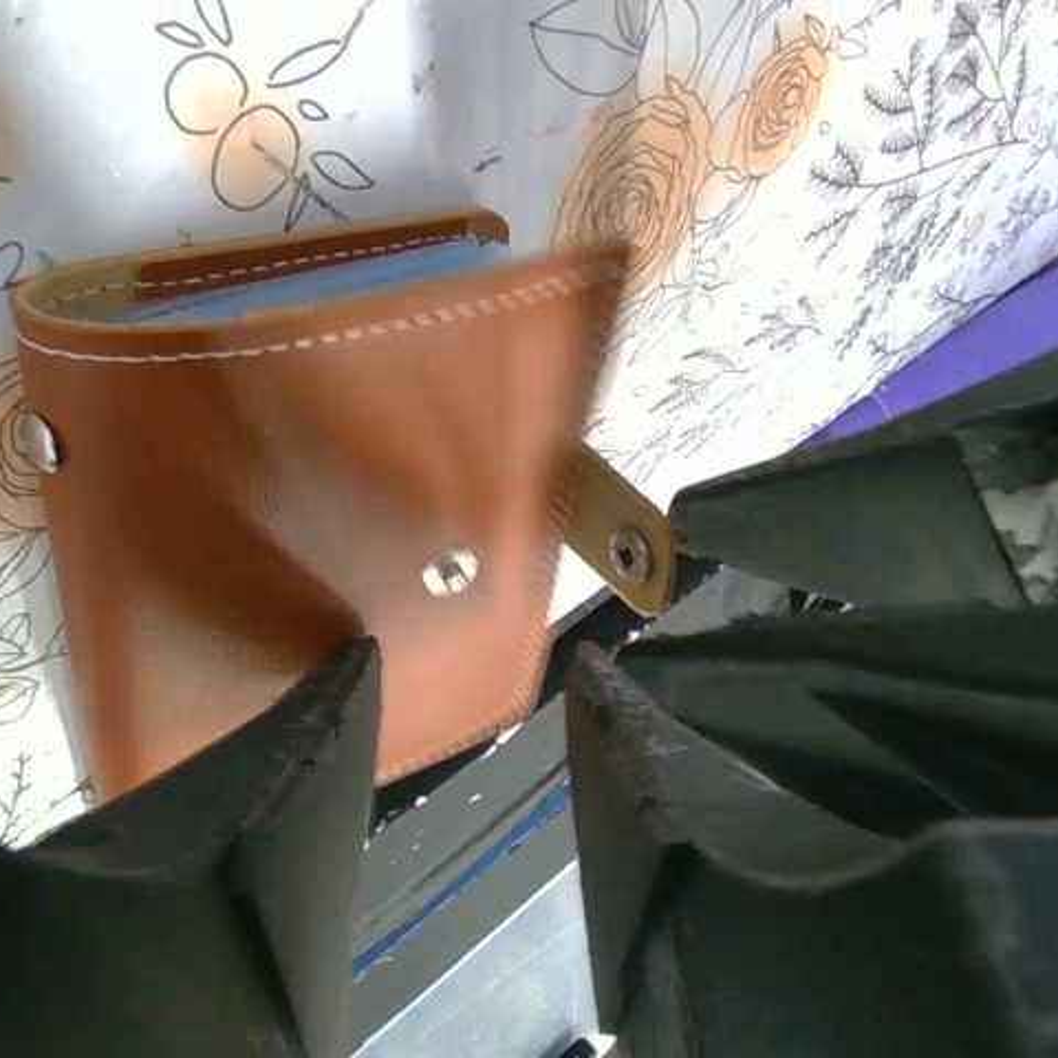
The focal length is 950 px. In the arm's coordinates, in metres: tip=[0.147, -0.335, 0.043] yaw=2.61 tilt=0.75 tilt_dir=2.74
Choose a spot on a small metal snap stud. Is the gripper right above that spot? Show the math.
Small metal snap stud: at (446, 574)
Going straight down, the gripper lands at: (431, 627)
Error right in the image ≈ 0.003 m
Error up in the image ≈ 0.010 m
Image right, in the arm's axes = (cos(yaw), sin(yaw)) = (cos(2.61), sin(2.61)) = (-0.862, 0.507)
Image up, in the arm's axes = (-sin(yaw), cos(yaw)) = (-0.507, -0.862)
Move = error right × image right + error up × image up = 0.003 × (-0.862, 0.507) + 0.010 × (-0.507, -0.862) = (-0.008, -0.007) m
Target = tip + move = (0.147, -0.335) + (-0.008, -0.007) = (0.139, -0.342) m
Length of the move = √((-0.008)² + (-0.007)²) = 0.011 m
Lined up (within 0.02 m)? 0.011 < 0.02, so yes
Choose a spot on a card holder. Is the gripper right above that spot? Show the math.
Card holder: at (303, 450)
Going straight down, the gripper lands at: (431, 627)
Error right in the image ≈ -0.016 m
Error up in the image ≈ 0.044 m
Image right, in the arm's axes = (cos(yaw), sin(yaw)) = (cos(2.61), sin(2.61)) = (-0.862, 0.507)
Image up, in the arm's axes = (-sin(yaw), cos(yaw)) = (-0.507, -0.862)
Move = error right × image right + error up × image up = -0.016 × (-0.862, 0.507) + 0.044 × (-0.507, -0.862) = (-0.009, -0.046) m
Target = tip + move = (0.147, -0.335) + (-0.009, -0.046) = (0.138, -0.381) m
Length of the move = √((-0.009)² + (-0.046)²) = 0.047 m
Lined up (within 0.02 m)? 0.047 ≥ 0.02, so no
